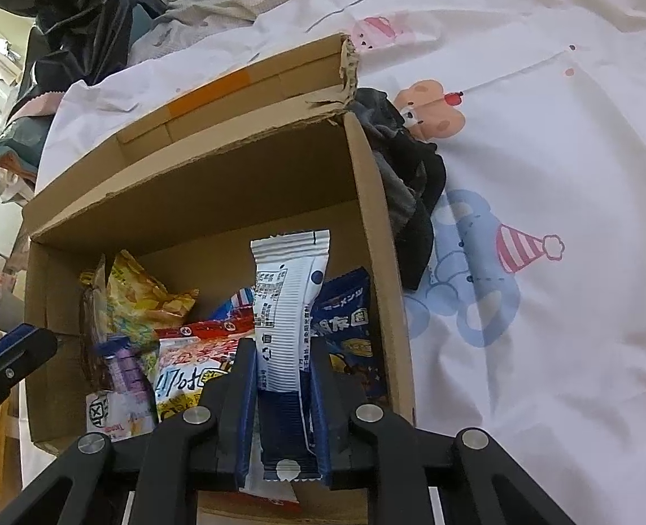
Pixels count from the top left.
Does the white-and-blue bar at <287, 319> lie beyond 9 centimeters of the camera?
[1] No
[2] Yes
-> [2] Yes
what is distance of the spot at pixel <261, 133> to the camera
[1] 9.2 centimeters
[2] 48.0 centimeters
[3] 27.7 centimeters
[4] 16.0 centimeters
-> [4] 16.0 centimeters
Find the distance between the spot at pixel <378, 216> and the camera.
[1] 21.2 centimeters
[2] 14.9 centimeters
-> [2] 14.9 centimeters
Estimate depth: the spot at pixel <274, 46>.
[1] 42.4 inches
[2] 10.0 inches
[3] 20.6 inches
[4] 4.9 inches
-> [3] 20.6 inches
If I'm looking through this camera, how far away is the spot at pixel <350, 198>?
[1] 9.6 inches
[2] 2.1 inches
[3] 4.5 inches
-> [1] 9.6 inches
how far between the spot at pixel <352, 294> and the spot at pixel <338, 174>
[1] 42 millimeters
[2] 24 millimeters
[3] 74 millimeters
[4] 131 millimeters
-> [3] 74 millimeters
